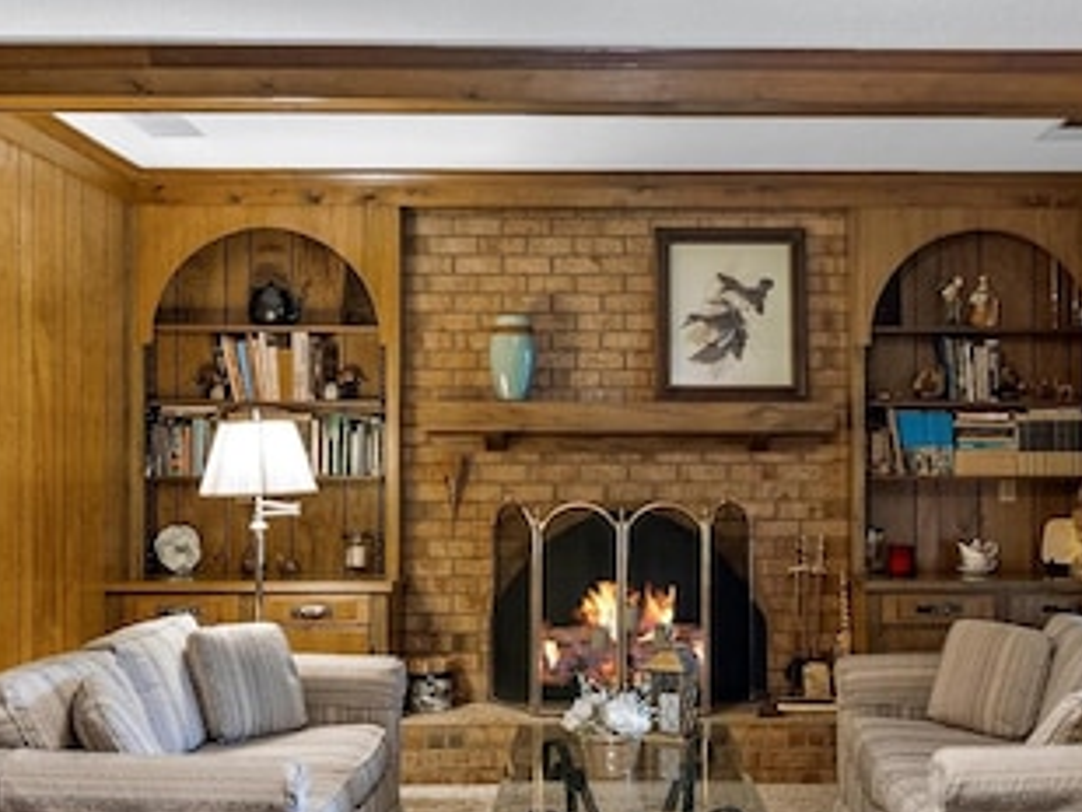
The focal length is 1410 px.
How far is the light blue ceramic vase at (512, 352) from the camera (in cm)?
605.5
